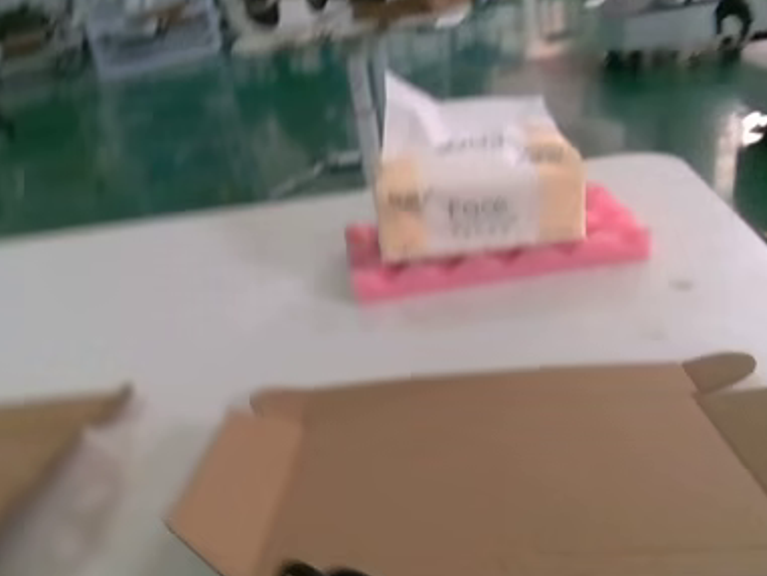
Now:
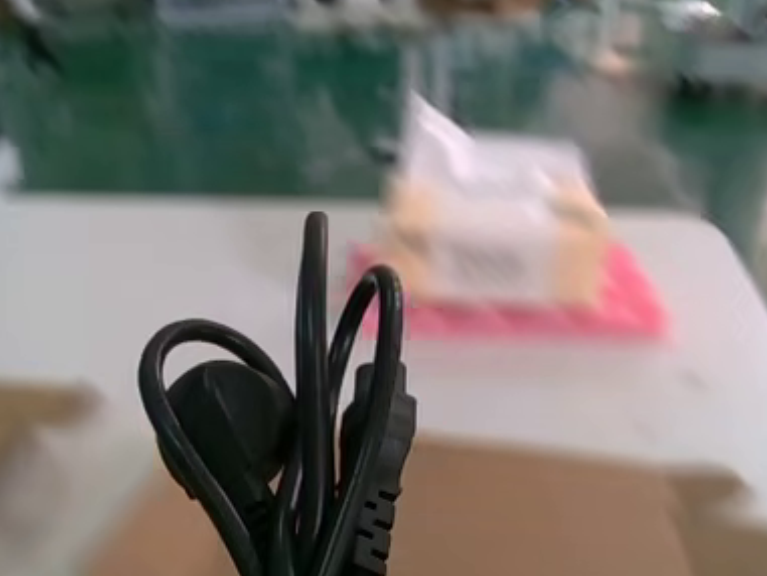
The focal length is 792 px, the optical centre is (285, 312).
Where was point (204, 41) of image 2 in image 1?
[147, 90]
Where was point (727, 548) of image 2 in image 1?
[748, 409]
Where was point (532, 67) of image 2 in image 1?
[468, 65]
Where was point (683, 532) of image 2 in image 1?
[705, 406]
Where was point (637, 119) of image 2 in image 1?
[577, 98]
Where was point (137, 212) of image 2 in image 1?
[130, 234]
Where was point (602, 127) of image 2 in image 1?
hidden
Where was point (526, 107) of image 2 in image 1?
hidden
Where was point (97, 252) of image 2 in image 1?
[100, 275]
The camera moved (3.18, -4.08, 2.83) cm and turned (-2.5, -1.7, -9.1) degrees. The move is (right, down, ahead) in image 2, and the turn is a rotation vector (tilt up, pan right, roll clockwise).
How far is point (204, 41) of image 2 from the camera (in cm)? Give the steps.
In image 1: (147, 90)
Lens distortion: small
With the camera's turn undone = (147, 90) rotated by (2.5, 1.7, 9.1) degrees = (209, 36)
Shift in x = 209 − 204 = 5 px, too small to triangulate
Estimated depth ≈ 492.1 cm
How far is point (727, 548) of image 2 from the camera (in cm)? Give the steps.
In image 1: (748, 409)
Lens distortion: small
With the camera's turn undone = (748, 409) rotated by (2.5, 1.7, 9.1) degrees = (758, 450)
Shift in y = 450 − 548 = -98 px
Pixels from centre = 450 − 312 = 138 px
Depth = (focal length × move down − pixels from centre × move ahead) / shift = (792 × (-4.08) − 138 × 2.83) / (-98) = (-3231.36 − 390.54) / (-98) = -3621.9 / (-98) = 37.0 cm
